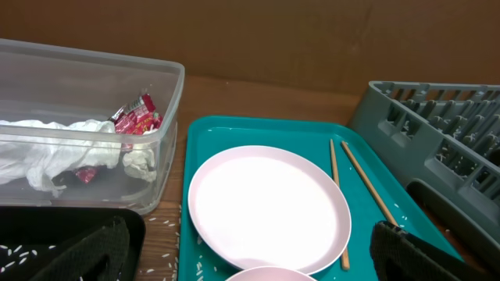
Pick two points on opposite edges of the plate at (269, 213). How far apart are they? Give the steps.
Real size ≈ 18.4 cm
Opposite edges: (188, 202), (350, 215)
Apparent size = √((350 − 188)² + (215 − 202)²) = 163 px
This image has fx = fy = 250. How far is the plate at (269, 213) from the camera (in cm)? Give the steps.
Distance = focal length × real size ÷ apparent size = 250 × 18.4 ÷ 163 = 28.2 cm
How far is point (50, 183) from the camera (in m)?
0.25
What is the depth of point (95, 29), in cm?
52.2
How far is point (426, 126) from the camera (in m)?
0.36
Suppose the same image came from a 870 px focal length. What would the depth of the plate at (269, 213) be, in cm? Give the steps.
Distance = focal length × real size ÷ apparent size = 870 × 18.4 ÷ 163 = 98.2 cm
